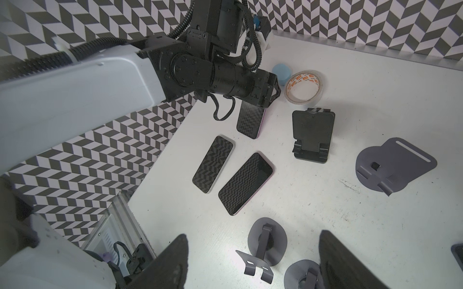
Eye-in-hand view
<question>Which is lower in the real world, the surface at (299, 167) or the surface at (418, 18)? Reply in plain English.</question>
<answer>The one that's lower is the surface at (299, 167).</answer>
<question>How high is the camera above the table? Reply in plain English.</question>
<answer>The camera is 36.8 cm above the table.</answer>
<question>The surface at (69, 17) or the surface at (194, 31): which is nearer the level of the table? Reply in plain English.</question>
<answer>The one that's lower is the surface at (194, 31).</answer>
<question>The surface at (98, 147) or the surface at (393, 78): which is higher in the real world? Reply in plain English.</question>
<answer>The one that's higher is the surface at (98, 147).</answer>
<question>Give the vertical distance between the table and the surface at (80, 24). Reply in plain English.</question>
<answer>Relative to the table, the height of the surface at (80, 24) is 28.6 cm.</answer>
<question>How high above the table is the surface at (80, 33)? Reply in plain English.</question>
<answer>The surface at (80, 33) is 27.9 cm above the table.</answer>
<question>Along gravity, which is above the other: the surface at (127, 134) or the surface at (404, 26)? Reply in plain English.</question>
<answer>Of the surface at (127, 134) and the surface at (404, 26), the surface at (127, 134) is higher.</answer>
